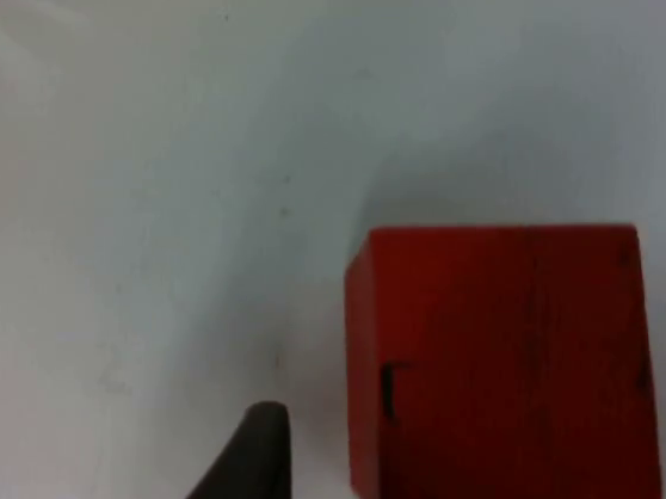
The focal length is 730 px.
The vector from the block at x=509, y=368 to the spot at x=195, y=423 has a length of 7.7 centimetres.
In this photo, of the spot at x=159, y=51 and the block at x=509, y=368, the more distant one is the spot at x=159, y=51.
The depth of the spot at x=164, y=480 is 15.9 centimetres.
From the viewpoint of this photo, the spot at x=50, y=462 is 15.8 centimetres away.
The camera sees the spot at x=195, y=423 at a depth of 16.3 centimetres.
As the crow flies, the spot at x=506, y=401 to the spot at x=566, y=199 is 8.5 centimetres.
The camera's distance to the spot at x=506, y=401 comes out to 11.6 centimetres.
